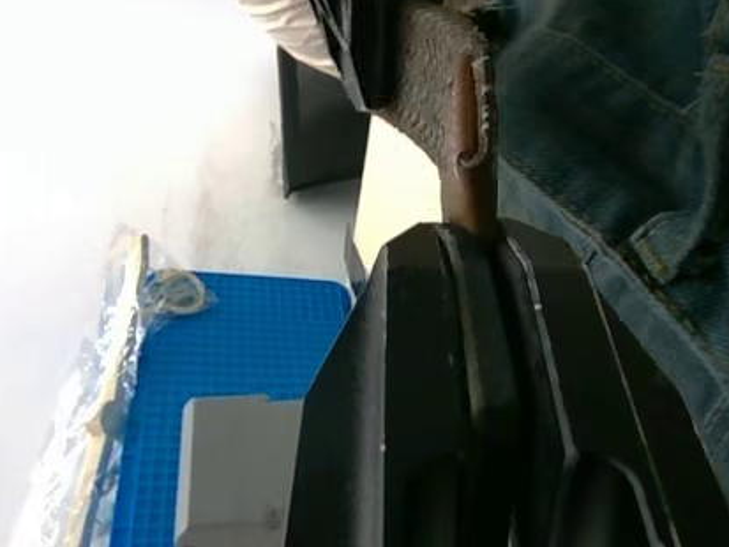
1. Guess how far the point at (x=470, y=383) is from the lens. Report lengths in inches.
2.5 inches
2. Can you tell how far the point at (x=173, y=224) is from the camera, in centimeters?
92.7 centimeters
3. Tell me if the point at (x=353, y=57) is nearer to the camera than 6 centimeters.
no
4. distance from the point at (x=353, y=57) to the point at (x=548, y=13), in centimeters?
10.9 centimeters
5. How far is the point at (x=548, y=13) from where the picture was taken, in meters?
0.226 meters
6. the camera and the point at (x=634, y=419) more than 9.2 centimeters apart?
no
